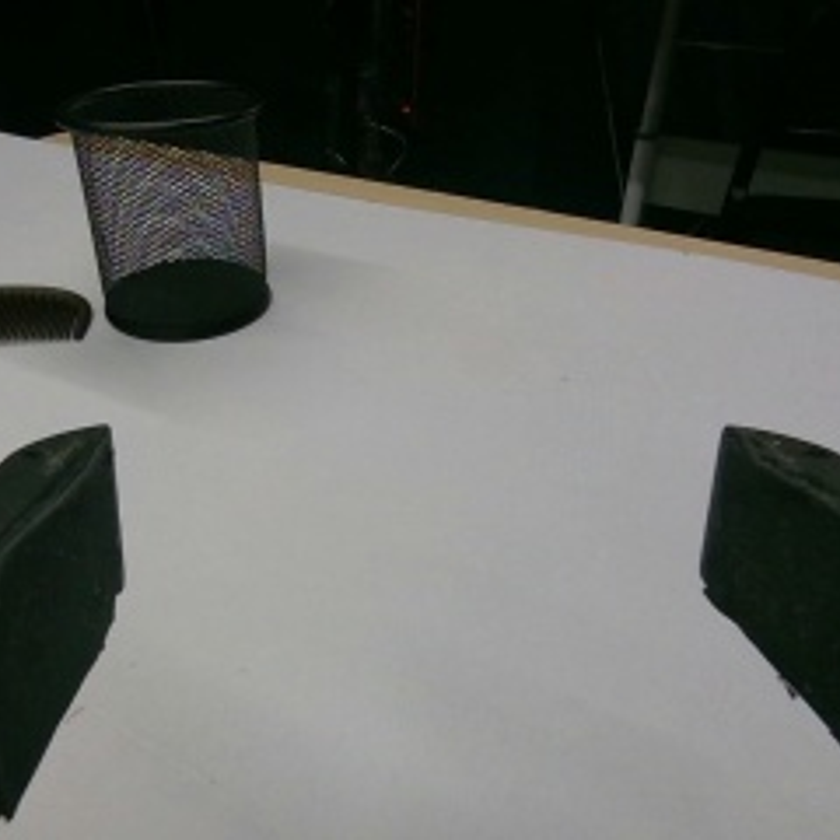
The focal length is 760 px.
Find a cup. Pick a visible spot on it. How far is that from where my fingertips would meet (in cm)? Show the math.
Where the fingertips would meet: pixel (408, 463), depth ≈ 11.2 cm
Cup: pixel (162, 131), depth ≈ 29.8 cm
Forward = object depth - fingertip depth = 29.8 - 11.2 = 18.6 cm
Right of the fingertips ≈ -8.2 cm
Down from the fingertips ≈ -11.9 cm
Straight-line distance = √(forward² + right² + down²) = √(18.6² + (-8.2)² + (-11.9)²) = 23.6 cm
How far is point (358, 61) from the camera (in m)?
1.93
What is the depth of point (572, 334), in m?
0.36
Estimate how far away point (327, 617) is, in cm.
22.0
